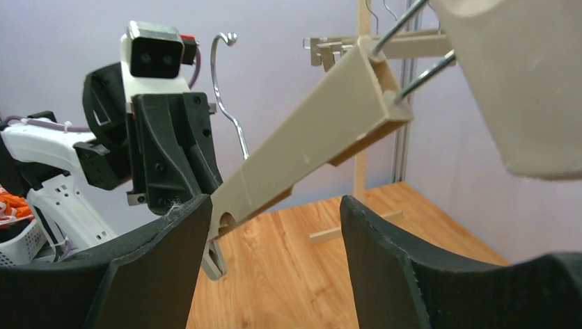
Q1. Distance from the point at column 249, row 245 to the point at column 206, row 189 (centimetres)? A rough figure will do. Format: JSON
A1. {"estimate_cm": 58}

Q2. Measured from the camera, is the point at column 105, row 170 farther than the point at column 294, row 275? Format: JSON
A2. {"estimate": false}

Q3. Ranking the point at column 272, row 99 and the point at column 134, row 74 by distance from the camera, which comes out farther? Format: JSON
A3. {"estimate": "point at column 272, row 99"}

Q4. How much is the distance from the point at column 523, row 185 to the point at column 134, row 74 (centimetres)? A rough figure will do. Format: JSON
A4. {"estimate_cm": 71}

Q5. In this picture, how far from the camera is the point at column 249, row 245 (centimetres)? A rough figure will do. Format: JSON
A5. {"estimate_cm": 77}

Q6. the point at column 523, row 185 further from lens than the point at column 206, row 189
Format: JSON
A6. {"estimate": true}

